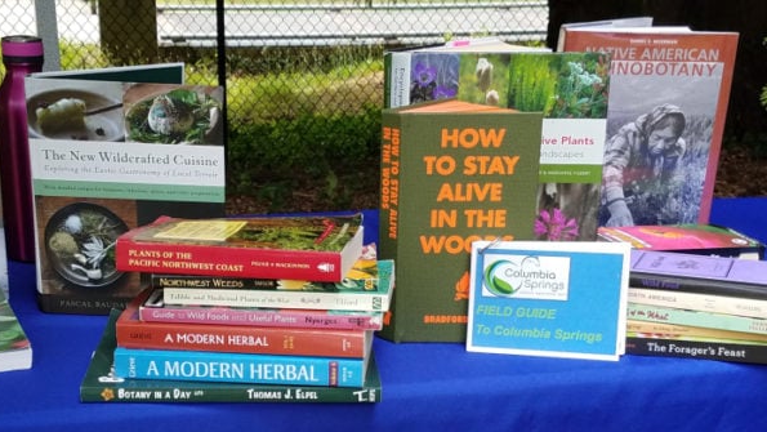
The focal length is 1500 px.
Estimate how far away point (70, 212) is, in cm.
161.2
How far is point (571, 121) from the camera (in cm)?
158.2
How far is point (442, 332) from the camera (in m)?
1.56
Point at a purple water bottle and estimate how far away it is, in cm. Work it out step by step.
Position in the image: (16, 145)
Endpoints: (16, 36), (16, 258)
Span in the image = 258 - 36 = 222 px
Physical span: about 25.5 cm
Distance from the camera = focal length * physical span / span in the image = 1500 * 25.5 / 222 = 172.3 cm
